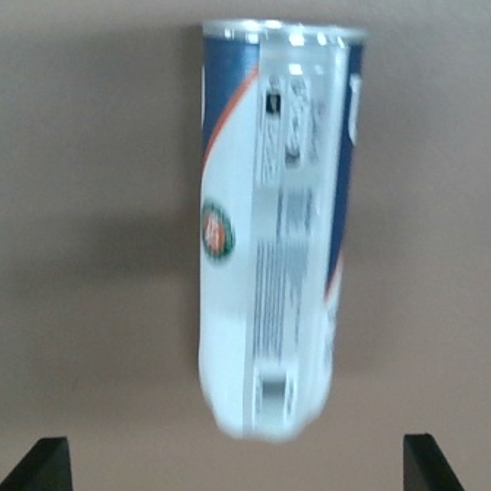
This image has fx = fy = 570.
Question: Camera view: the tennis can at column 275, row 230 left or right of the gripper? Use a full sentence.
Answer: The side of the gripper that the tennis can at column 275, row 230 is on is the right.

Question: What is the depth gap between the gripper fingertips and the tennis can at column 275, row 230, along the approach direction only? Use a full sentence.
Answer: The tennis can at column 275, row 230 lies ahead of the gripper tips, along the gripper axis, by 9.5 centimetres.

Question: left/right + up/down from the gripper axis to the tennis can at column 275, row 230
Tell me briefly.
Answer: Move 1.2 centimetres to the right and 5.3 centimetres up.

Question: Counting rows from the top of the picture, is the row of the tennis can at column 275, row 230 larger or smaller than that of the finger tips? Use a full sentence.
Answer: The row number is smaller for the tennis can at column 275, row 230.

